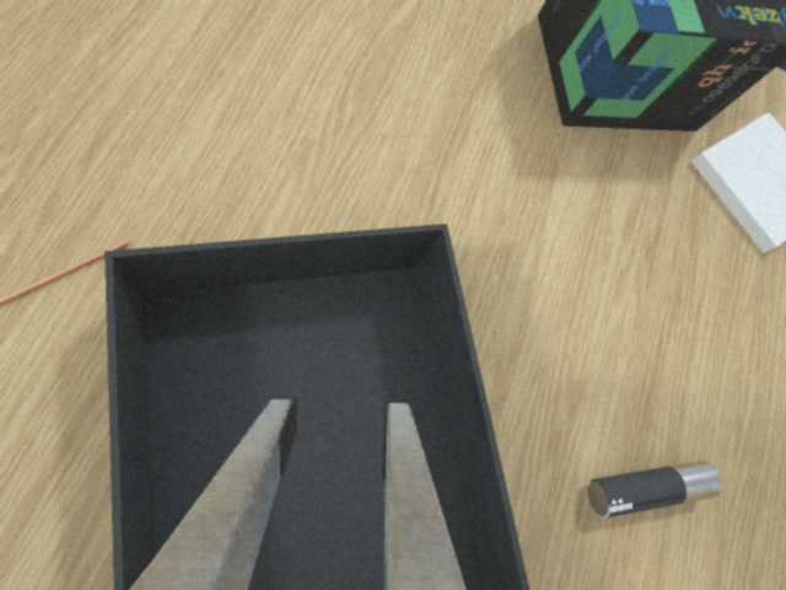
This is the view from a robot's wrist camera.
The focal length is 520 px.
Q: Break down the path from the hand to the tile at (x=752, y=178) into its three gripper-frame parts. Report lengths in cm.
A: Right by 25.2 cm, up by 4.3 cm, forward by 22.6 cm
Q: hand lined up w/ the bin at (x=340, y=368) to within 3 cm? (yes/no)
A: No
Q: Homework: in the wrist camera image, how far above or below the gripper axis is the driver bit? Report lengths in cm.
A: Up by 0.8 cm
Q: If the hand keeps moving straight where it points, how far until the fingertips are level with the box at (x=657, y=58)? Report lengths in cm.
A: Approx. 18.5 cm
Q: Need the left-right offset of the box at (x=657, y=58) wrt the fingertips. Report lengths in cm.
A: Right by 15.9 cm
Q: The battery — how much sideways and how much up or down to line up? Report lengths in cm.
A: Right by 14.2 cm, down by 9.4 cm
